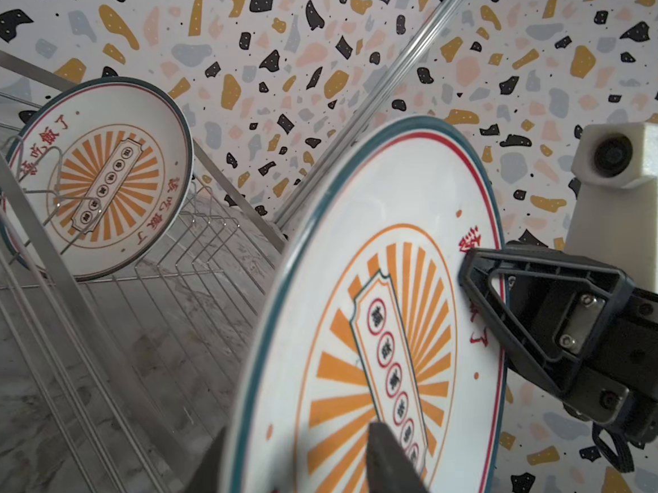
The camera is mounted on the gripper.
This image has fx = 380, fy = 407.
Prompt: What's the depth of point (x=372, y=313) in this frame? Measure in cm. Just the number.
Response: 12.8

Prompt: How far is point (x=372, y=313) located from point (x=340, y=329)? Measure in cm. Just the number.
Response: 2.1

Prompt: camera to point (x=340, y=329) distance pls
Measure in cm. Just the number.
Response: 11.0

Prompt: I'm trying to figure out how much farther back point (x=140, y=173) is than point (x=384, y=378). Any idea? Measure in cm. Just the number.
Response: 18.4

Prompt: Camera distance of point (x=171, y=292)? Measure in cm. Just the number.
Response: 43.9

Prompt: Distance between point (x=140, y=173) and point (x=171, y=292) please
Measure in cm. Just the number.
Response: 16.3

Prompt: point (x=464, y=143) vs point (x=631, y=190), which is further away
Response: point (x=631, y=190)

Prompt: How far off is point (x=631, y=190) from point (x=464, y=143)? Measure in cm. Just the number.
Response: 11.4

